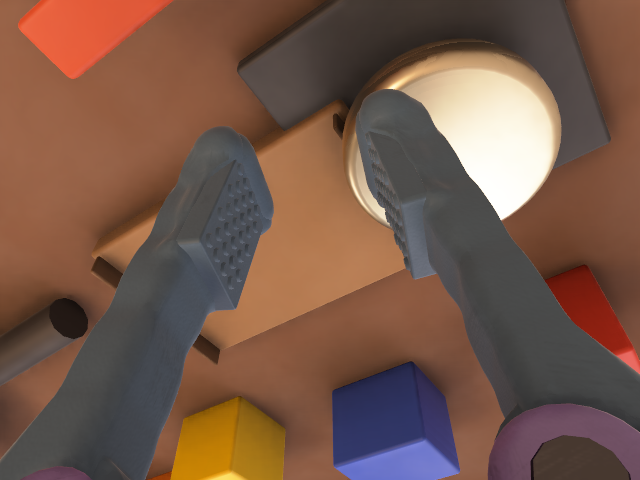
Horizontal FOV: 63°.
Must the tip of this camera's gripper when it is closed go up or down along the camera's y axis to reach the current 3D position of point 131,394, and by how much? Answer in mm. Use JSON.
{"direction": "down", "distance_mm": 46}

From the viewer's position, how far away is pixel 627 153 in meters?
0.205

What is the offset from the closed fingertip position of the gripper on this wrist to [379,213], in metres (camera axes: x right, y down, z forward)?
(0.022, 0.012, 0.036)

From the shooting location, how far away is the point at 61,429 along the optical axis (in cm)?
7.6

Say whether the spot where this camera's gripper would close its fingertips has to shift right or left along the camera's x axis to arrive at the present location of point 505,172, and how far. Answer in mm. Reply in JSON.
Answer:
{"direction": "right", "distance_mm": 59}

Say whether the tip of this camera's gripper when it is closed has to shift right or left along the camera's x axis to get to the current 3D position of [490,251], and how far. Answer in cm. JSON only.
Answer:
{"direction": "right", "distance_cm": 2.9}

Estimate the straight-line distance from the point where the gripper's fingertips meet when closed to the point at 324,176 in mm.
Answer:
64

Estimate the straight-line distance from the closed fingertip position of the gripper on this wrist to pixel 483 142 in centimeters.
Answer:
5.4

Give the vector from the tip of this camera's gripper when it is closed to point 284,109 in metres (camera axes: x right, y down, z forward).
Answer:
(-0.011, -0.026, 0.050)

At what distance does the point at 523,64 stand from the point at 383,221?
0.063 metres

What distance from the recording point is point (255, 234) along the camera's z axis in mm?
130

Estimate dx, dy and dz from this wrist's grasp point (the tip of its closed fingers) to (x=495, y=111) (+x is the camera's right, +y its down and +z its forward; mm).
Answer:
(52, -16, 12)

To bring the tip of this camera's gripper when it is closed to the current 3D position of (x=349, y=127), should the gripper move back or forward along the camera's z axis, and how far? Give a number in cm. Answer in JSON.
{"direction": "forward", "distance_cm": 2.0}

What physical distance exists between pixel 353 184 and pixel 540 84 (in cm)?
6.0

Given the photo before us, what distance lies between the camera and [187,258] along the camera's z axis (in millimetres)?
104

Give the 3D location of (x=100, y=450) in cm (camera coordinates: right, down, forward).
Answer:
(-3.2, 3.1, 7.6)

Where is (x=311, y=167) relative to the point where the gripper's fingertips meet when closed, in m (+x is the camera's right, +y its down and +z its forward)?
(-0.001, -0.007, 0.061)

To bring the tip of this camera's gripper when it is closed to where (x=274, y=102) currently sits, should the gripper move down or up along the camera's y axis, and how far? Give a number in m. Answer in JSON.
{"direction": "up", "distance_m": 0.028}

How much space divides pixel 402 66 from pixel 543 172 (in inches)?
2.22

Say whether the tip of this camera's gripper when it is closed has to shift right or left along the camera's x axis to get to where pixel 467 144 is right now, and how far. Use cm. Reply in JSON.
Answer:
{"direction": "right", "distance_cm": 4.6}
